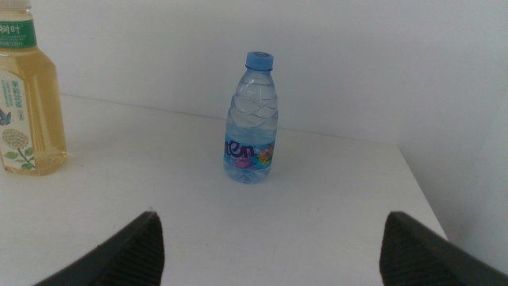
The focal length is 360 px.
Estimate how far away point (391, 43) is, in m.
0.570
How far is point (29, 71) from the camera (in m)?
0.376
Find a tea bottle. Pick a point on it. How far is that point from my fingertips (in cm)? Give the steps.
Where the fingertips would meet: at (274, 238), depth ≈ 11.9 cm
Tea bottle: at (28, 94), depth ≈ 38.3 cm
Forward = object depth − fingertip depth = 38.3 − 11.9 = 26.4 cm
Right of the fingertips ≈ -24.7 cm
Down from the fingertips ≈ -8.2 cm
Straight-line distance = √(forward² + right² + down²) = √(26.4² + (-24.7)² + (-8.2)²) = 37.1 cm
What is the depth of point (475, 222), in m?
0.615
